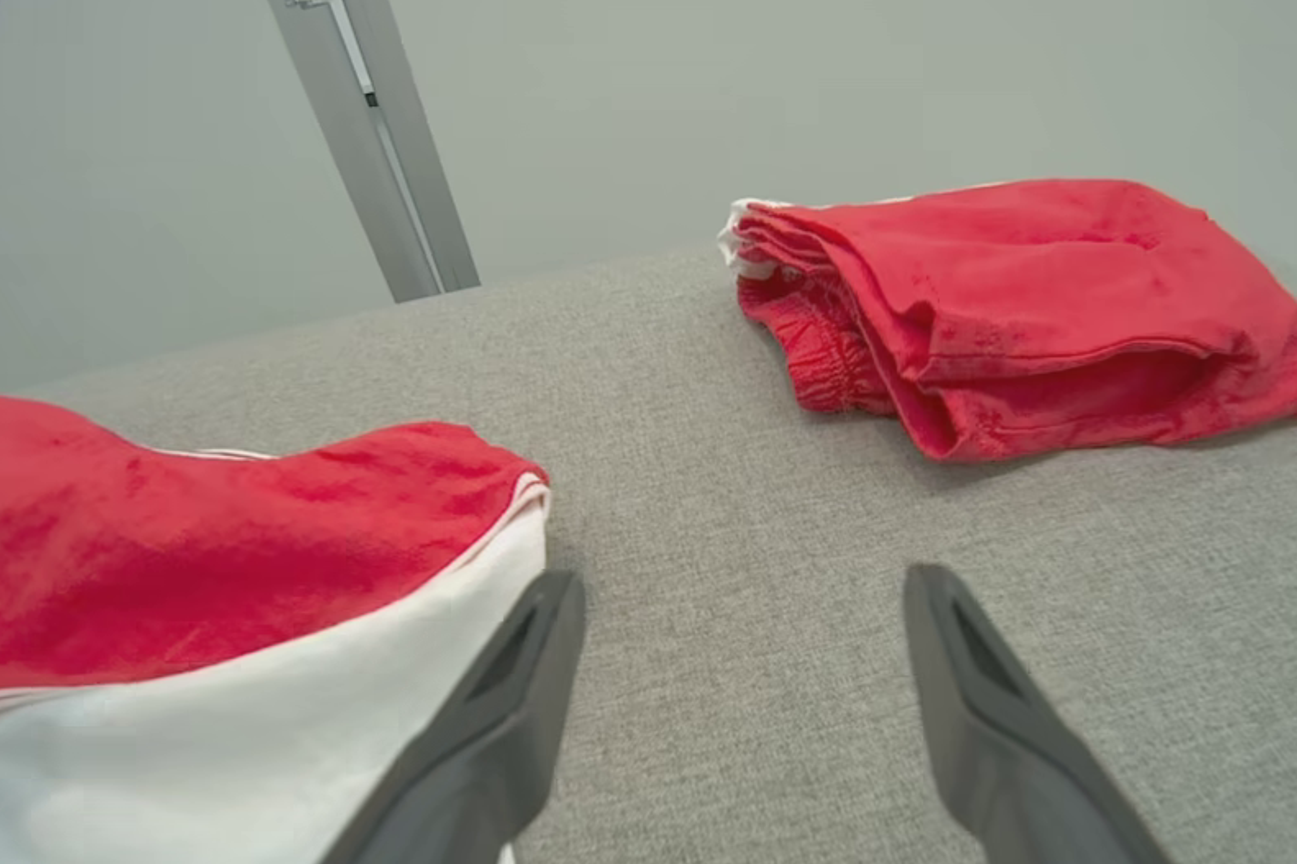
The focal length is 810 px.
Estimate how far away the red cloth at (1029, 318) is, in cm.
23.8
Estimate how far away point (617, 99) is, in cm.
62.7
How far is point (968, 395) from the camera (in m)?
0.215
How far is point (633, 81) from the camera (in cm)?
62.2
